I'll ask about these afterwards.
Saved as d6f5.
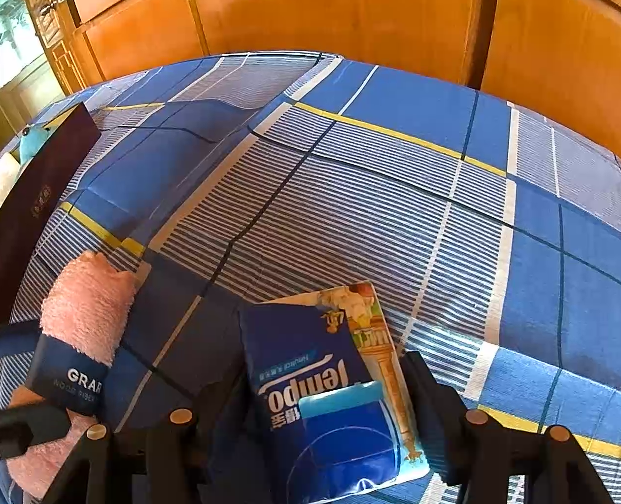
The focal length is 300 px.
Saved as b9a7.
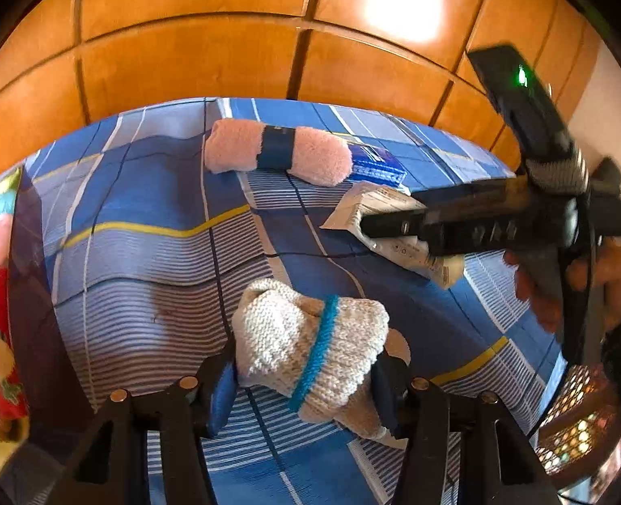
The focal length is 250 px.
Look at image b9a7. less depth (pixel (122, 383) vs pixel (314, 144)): pixel (122, 383)
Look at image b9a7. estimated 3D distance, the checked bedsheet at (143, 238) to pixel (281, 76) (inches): 15.1
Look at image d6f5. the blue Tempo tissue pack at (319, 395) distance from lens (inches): 3.5
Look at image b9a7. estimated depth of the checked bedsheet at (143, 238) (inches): 5.7
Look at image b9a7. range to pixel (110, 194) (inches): 6.4
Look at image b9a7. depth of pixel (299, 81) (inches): 15.1
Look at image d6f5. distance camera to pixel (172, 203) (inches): 7.2
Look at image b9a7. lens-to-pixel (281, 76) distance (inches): 14.4
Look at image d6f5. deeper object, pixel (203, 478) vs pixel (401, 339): pixel (401, 339)
